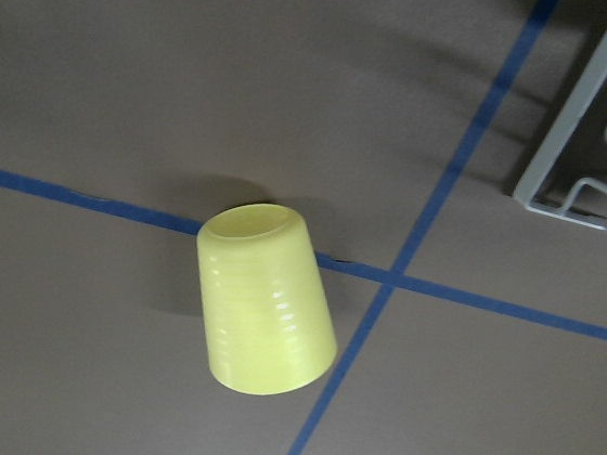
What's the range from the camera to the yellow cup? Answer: About 24.6 centimeters
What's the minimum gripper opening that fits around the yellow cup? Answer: About 6.4 centimeters
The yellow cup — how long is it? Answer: About 10.0 centimeters
